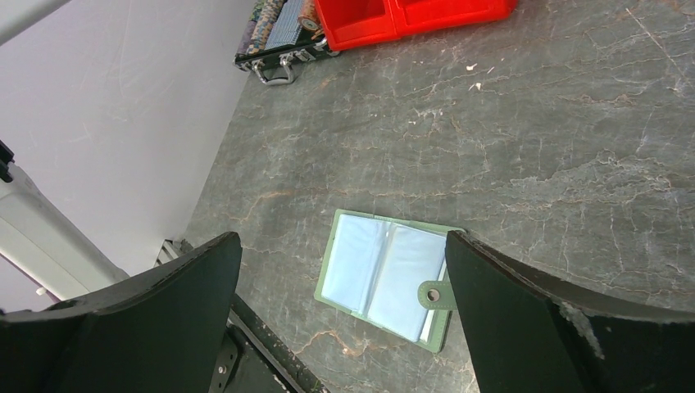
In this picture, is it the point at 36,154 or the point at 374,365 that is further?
the point at 36,154

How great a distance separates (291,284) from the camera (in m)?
0.436

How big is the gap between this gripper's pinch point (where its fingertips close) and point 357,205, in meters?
0.249

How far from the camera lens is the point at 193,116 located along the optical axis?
28.00 inches

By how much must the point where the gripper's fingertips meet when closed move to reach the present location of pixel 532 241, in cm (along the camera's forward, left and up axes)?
(11.3, -14.0, -1.6)

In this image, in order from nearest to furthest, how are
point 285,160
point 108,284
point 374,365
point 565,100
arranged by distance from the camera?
point 565,100, point 374,365, point 108,284, point 285,160

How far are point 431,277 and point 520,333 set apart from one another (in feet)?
0.718

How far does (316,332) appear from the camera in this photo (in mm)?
384

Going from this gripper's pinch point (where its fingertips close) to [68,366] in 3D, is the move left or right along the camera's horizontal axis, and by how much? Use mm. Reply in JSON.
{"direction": "left", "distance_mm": 44}

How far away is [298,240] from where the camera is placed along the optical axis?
1.480 feet

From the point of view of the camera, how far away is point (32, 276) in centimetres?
35.6

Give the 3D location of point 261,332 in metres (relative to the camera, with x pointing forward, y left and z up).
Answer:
(0.454, 0.108, -0.173)

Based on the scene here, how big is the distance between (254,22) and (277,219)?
0.397m

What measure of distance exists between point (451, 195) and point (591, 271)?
12.1 centimetres

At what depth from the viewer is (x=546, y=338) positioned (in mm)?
76

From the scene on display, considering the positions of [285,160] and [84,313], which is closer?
[84,313]

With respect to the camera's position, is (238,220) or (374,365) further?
(238,220)

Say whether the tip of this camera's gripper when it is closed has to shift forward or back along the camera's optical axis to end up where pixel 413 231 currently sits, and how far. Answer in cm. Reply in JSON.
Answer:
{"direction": "forward", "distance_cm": 17.8}

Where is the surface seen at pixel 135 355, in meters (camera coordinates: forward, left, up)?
(0.075, 0.045, -0.034)

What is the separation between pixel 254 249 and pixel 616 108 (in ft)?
1.450

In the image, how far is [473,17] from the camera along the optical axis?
1.082 feet

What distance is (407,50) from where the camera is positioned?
41.5cm

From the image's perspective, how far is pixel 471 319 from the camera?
12.1cm

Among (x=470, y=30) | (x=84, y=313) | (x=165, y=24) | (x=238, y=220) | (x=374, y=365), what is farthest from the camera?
(x=165, y=24)

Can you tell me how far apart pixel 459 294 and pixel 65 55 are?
0.710 m

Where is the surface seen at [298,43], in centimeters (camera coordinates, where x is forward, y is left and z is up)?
(52.3, 7.0, 22.9)

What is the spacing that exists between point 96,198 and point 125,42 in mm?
285
